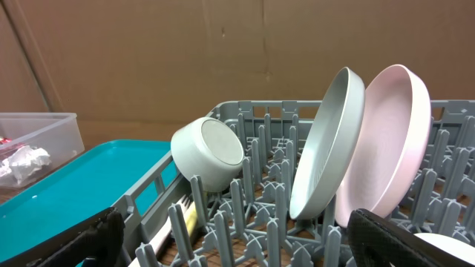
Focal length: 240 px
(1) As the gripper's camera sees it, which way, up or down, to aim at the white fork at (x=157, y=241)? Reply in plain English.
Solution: To face the white fork at (x=157, y=241) head-on, the arm should shift in its camera frame down.
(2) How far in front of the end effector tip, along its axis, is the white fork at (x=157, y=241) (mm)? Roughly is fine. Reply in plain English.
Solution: Looking down the gripper's axis, the fingertips are behind the white fork at (x=157, y=241) by 134 mm.
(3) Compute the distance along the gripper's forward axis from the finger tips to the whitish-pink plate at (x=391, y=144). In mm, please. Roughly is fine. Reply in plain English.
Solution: Moving straight along its axis, the tool tip reaches the level of the whitish-pink plate at (x=391, y=144) after 157 mm.
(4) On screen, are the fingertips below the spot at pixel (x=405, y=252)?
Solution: No.
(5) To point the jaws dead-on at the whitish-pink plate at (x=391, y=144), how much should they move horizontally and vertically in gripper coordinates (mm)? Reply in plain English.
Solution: Aligning the claw with the whitish-pink plate at (x=391, y=144) in the gripper's frame takes 166 mm to the right and 47 mm down.
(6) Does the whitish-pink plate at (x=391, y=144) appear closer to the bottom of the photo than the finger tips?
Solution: No.
